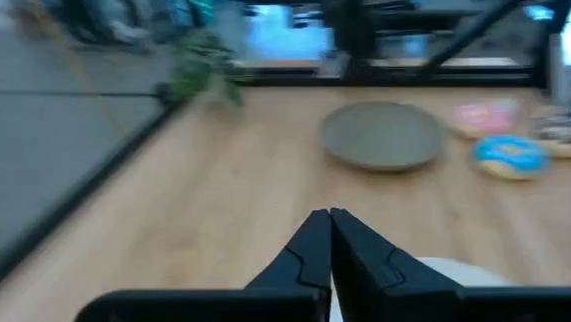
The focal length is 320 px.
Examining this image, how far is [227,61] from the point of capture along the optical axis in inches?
26.46

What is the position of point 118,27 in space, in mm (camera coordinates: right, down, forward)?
(-1904, -1519, 3713)

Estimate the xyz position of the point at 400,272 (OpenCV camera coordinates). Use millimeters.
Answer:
(22, 22, 62)

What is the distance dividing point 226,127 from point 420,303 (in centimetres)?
59.8

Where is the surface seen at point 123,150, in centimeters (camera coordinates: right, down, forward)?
(-27.5, -1.8, 55.4)

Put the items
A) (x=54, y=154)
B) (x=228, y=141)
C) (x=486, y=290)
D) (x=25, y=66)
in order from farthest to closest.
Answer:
(x=25, y=66) > (x=54, y=154) > (x=228, y=141) > (x=486, y=290)

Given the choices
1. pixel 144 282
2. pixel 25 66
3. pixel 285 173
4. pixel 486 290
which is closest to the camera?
pixel 486 290

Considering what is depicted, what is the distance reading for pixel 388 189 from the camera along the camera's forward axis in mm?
430

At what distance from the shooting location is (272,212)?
416 millimetres

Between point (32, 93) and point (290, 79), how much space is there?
323.2cm

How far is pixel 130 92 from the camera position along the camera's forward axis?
277.6 cm

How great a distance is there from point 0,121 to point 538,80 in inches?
129.58

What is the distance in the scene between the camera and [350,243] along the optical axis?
78mm

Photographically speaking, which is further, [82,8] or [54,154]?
[82,8]

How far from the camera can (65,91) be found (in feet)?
9.522

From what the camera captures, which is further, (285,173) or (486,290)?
(285,173)

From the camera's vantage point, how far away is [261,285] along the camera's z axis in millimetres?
58

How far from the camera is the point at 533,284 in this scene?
30.3cm

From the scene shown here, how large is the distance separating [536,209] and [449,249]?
0.137 meters

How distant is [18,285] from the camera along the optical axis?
0.357 m

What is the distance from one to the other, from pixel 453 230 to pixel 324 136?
0.242m

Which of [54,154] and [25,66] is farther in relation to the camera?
[25,66]

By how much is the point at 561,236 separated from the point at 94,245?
53.9cm
